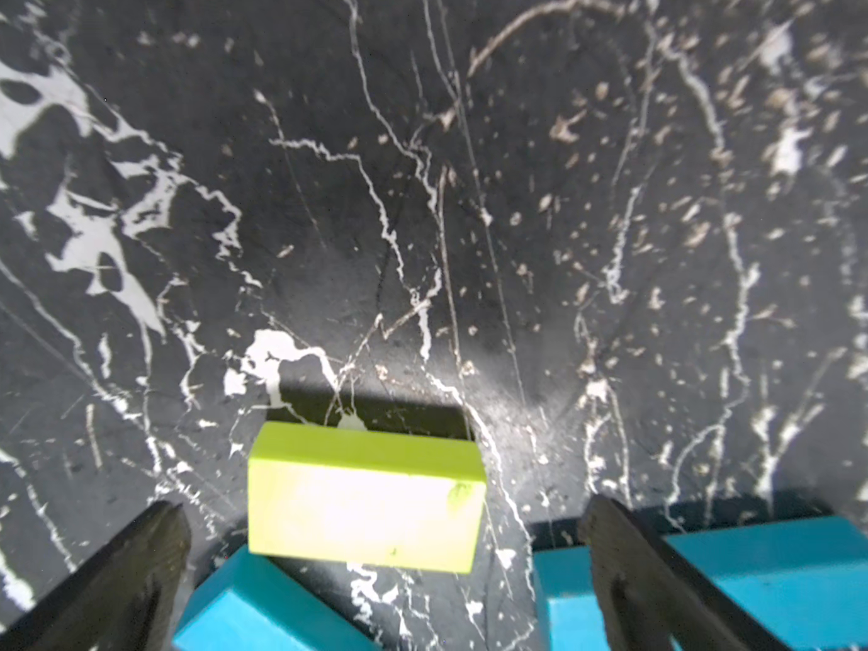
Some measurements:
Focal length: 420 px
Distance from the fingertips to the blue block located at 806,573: 113 mm.
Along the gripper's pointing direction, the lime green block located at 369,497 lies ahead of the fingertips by 11 mm.
